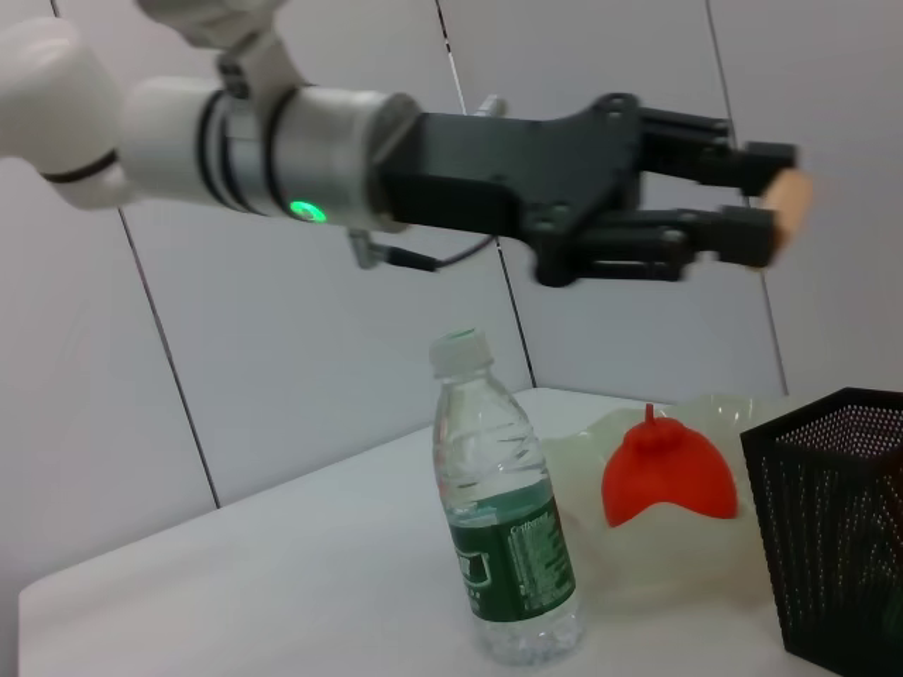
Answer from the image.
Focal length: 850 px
If the cap near (462, 351) were picked up and set down at the pen holder near (826, 461), which way would it have moved across the image: left or right?
right
Is the cap near (462, 351) too wide to fit in a gripper that opens to 0.01 metres?
Yes.
Please state whether the cap near (462, 351) is down or up from the pen holder near (826, 461) in the image frame.
up
Which direction, right or left, would a robot push the bottle near (494, 483) to get it to the pen holder near (826, 461)?
right
Which vertical direction in the frame gets the bottle near (494, 483) over to the cap near (462, 351)?
up
